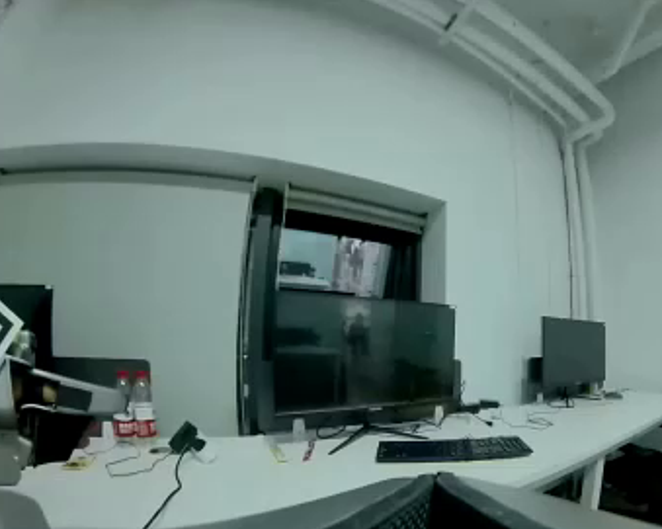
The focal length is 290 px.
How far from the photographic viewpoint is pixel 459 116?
59.66 inches

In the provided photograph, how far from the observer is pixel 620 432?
1.850 feet

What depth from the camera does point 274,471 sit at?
2.075 ft

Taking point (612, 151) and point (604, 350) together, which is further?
point (612, 151)

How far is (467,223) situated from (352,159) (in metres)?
0.62

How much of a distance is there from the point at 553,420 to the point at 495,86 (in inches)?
80.56

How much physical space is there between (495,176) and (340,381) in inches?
54.48

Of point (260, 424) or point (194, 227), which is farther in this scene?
point (194, 227)

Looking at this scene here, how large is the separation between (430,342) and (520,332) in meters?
0.76

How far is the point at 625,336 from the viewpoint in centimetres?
123.1

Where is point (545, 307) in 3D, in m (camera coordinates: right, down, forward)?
(1.231, 0.211, 1.401)

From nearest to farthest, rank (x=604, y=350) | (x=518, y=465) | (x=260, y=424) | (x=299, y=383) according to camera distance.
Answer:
1. (x=518, y=465)
2. (x=299, y=383)
3. (x=260, y=424)
4. (x=604, y=350)

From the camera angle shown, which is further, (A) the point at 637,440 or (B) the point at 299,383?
(A) the point at 637,440

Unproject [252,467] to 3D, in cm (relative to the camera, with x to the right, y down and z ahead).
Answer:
(-22.7, 48.2, 65.8)

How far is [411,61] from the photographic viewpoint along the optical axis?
1.51 m

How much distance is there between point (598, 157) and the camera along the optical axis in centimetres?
167.6

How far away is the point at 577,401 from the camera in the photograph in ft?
3.41

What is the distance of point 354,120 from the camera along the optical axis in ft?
4.32

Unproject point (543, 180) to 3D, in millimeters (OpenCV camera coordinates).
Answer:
(1340, -635, 1628)

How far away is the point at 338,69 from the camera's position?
1.36 meters

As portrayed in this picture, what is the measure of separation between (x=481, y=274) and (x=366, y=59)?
123.0 centimetres

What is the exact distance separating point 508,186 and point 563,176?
70.7 cm

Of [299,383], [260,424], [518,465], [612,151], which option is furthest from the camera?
[612,151]
